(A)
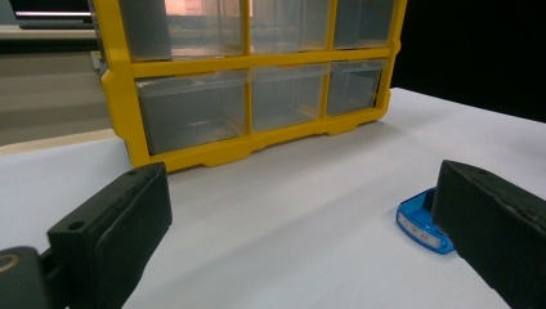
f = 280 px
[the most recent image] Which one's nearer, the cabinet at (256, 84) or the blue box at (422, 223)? blue box
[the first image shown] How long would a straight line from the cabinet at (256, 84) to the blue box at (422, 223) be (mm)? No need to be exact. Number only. 224
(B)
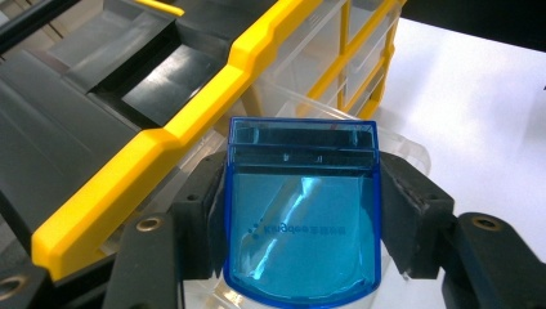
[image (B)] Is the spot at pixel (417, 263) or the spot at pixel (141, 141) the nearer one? spot at pixel (417, 263)
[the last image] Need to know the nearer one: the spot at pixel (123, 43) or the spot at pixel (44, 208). spot at pixel (44, 208)
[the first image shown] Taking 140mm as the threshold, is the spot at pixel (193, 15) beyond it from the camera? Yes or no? Yes.
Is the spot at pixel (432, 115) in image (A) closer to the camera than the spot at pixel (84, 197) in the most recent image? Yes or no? No.
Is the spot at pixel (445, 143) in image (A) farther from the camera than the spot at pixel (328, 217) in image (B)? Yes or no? Yes.
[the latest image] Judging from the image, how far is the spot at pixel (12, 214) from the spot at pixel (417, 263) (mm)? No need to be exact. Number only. 159
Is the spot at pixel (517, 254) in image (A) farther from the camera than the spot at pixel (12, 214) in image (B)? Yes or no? No.
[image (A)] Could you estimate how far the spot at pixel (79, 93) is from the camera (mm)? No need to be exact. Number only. 1210
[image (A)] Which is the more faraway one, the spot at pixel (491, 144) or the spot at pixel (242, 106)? spot at pixel (491, 144)
